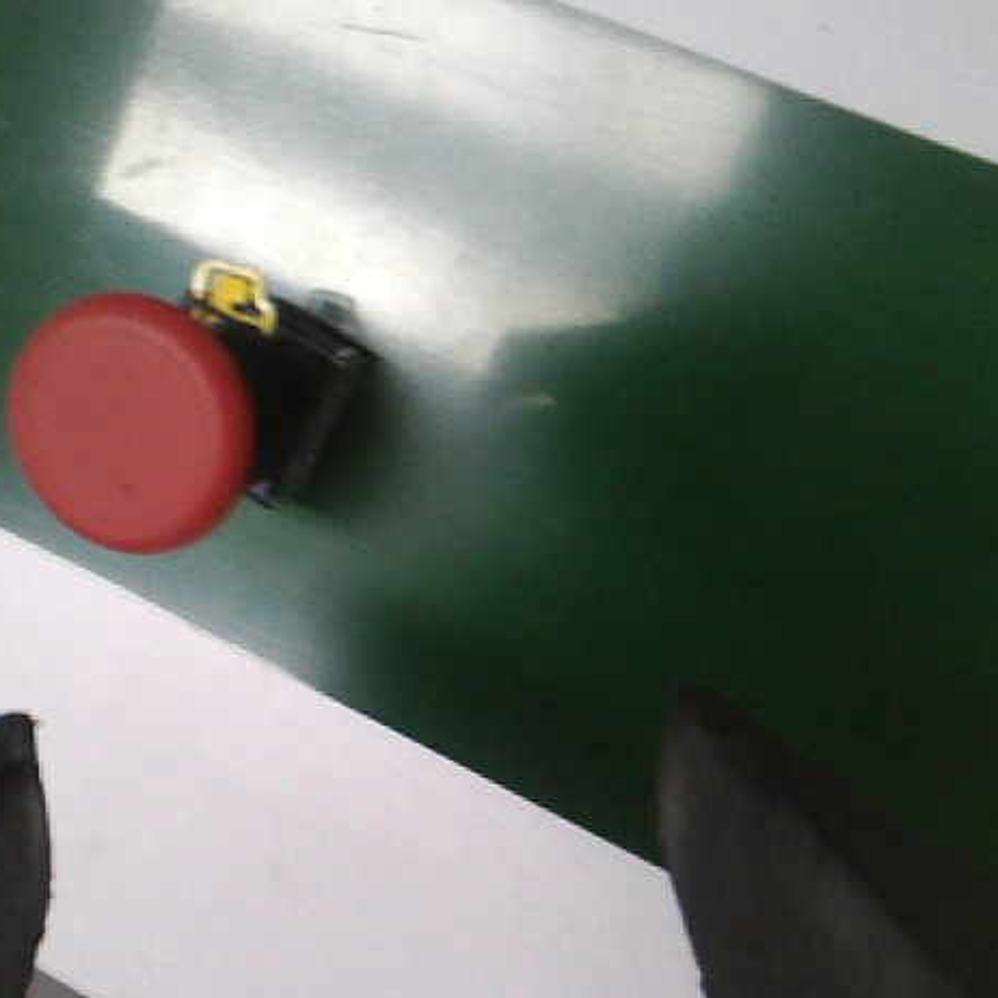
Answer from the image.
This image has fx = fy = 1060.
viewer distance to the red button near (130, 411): 17.2 centimetres
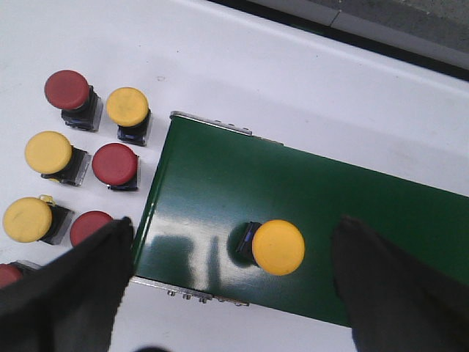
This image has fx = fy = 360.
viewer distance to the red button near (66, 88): 32.6 centimetres
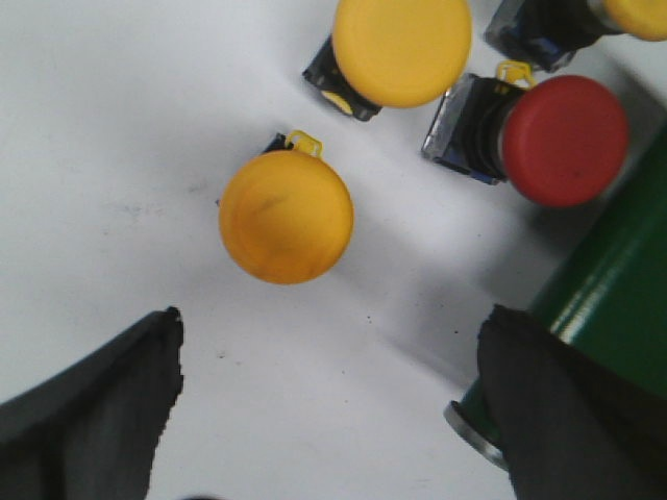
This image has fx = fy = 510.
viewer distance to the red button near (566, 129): 14.8 centimetres
